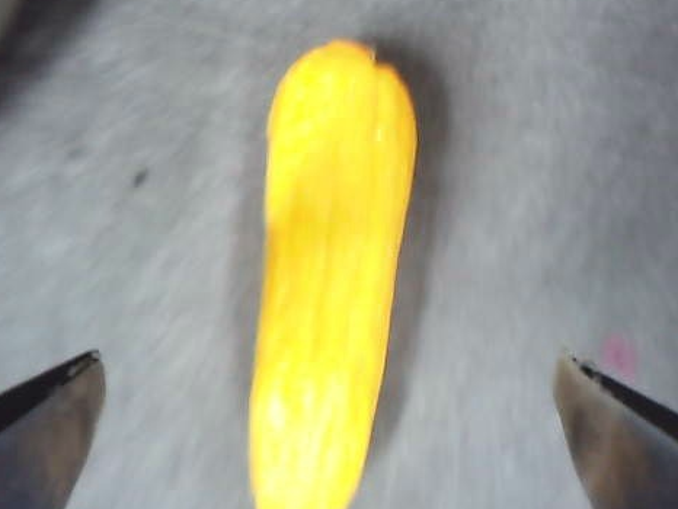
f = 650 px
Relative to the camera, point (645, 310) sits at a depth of 0.198 m.
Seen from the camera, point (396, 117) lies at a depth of 0.173 m.
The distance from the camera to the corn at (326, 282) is 0.172 m.
